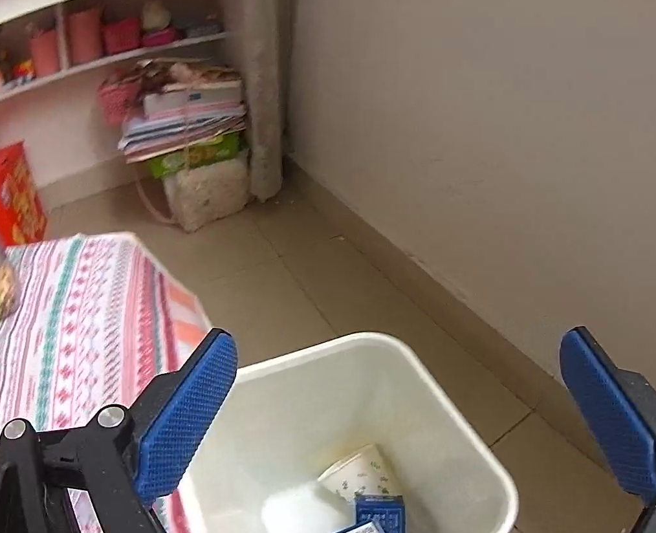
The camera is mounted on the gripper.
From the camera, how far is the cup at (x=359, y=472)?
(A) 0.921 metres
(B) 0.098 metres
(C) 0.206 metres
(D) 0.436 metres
D

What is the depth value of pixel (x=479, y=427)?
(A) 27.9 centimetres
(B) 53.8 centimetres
B

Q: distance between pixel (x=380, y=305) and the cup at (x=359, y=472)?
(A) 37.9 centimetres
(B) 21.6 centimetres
A

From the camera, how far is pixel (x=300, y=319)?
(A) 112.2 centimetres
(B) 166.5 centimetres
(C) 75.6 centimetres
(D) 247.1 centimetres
C

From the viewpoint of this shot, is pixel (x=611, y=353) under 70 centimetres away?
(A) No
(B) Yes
B

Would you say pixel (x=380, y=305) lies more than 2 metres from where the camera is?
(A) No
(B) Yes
A

